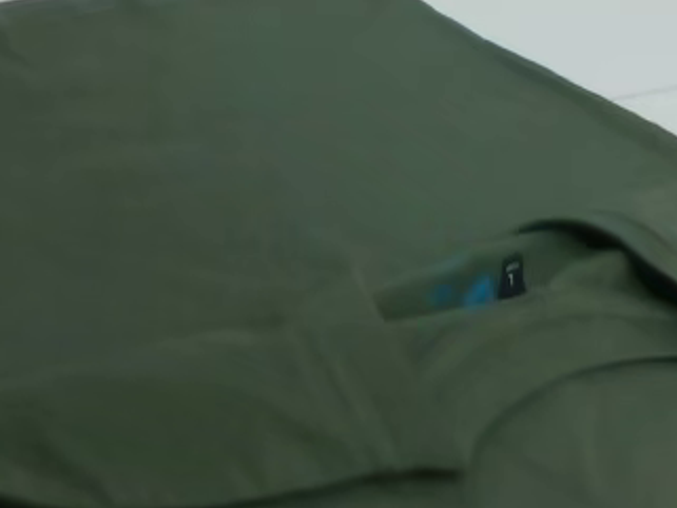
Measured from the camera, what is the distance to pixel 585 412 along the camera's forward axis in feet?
1.338

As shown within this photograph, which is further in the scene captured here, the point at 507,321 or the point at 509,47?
the point at 509,47

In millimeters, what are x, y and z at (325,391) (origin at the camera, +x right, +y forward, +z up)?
(-4, 375, -40)

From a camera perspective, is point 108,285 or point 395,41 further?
point 395,41

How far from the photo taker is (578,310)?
457 mm

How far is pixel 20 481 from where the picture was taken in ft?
0.999

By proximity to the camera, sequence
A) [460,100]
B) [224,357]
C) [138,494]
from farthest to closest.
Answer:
[460,100] > [224,357] > [138,494]

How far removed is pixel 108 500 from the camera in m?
0.310

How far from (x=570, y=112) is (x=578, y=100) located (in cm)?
1.9

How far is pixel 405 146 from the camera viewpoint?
533 mm

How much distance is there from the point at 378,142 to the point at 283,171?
0.059 meters

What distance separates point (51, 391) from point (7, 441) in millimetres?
26

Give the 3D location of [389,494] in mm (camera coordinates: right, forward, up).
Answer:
(14, 346, -65)

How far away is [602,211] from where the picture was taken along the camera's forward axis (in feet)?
1.683

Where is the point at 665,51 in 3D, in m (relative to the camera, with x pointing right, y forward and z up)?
(0.173, 0.722, 0.107)

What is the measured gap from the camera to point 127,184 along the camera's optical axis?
442mm

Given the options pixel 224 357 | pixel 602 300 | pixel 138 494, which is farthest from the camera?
pixel 602 300

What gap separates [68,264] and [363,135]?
0.174 m

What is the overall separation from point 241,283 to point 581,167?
205 millimetres

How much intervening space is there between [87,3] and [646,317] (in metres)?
0.268

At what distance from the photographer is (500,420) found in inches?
15.34

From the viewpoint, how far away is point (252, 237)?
0.439 metres

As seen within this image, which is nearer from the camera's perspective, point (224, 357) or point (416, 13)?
point (224, 357)
